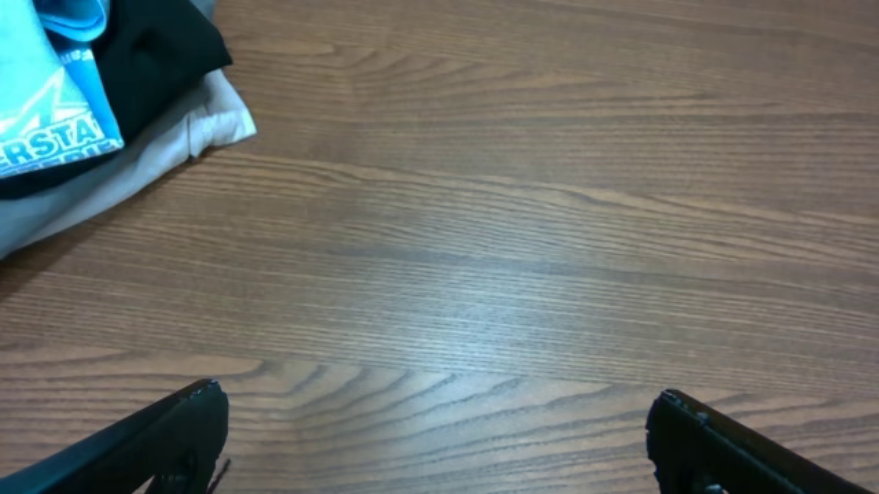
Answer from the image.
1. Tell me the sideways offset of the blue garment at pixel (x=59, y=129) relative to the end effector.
0.200 metres to the left.
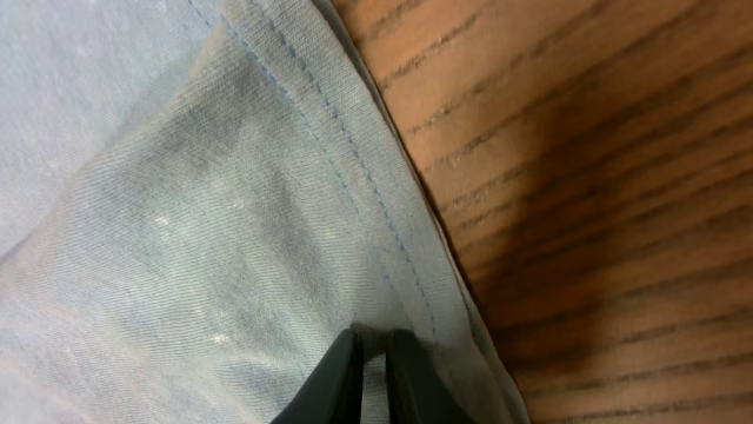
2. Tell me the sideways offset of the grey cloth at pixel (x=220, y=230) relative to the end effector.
0.040 metres to the left.
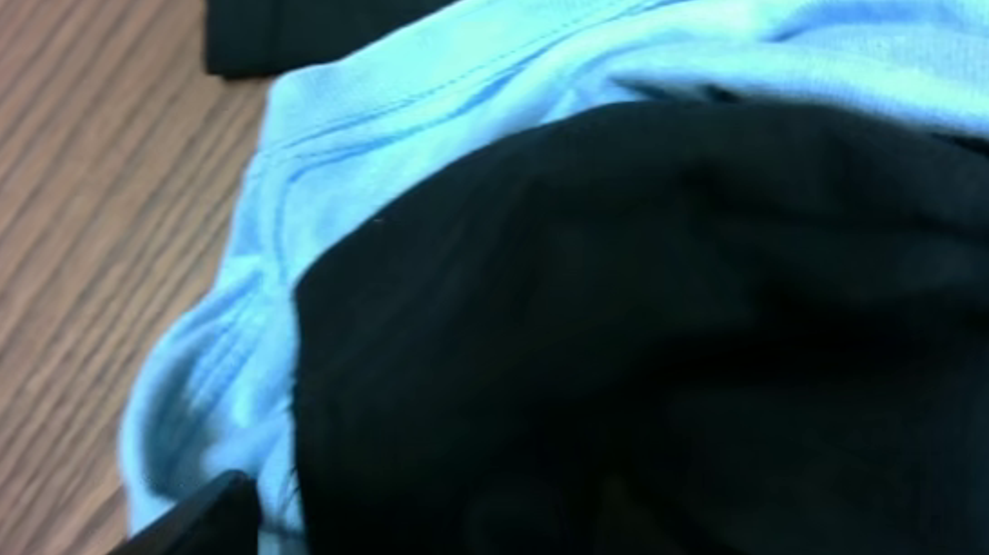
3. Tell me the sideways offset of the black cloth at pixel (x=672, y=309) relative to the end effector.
0.045 metres to the right.
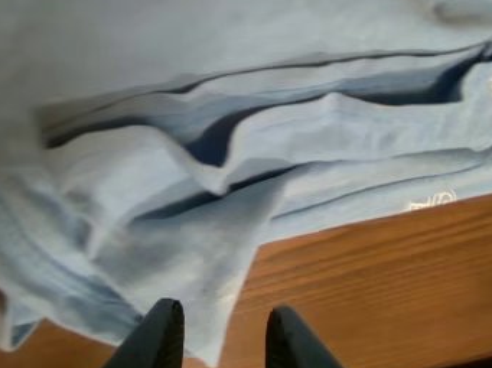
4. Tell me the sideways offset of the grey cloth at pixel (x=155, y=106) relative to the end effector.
0.026 metres to the left.
